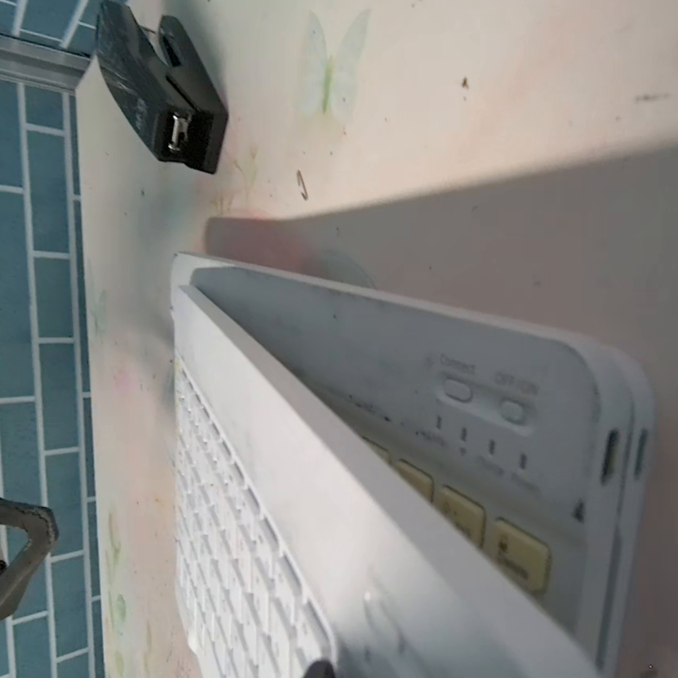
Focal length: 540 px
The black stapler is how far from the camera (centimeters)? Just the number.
24
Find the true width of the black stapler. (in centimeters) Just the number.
5
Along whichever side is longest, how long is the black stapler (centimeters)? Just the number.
10
